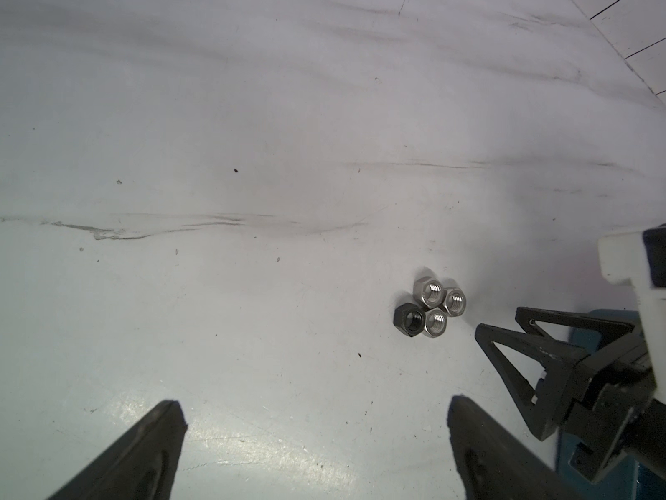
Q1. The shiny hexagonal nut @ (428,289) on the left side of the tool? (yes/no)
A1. No.

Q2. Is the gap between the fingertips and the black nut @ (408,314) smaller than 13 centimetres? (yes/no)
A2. No.

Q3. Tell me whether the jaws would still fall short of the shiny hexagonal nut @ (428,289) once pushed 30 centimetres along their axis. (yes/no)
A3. No.

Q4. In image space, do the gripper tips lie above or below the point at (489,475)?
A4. Above.

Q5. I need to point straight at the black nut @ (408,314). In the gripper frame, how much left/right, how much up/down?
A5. Right: 9.3 centimetres; down: 7.3 centimetres.

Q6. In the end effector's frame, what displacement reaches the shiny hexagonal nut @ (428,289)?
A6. Right: 11.4 centimetres; down: 5.8 centimetres; forward: 15.2 centimetres.

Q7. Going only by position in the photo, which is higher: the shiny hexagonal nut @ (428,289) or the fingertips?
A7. The shiny hexagonal nut @ (428,289).

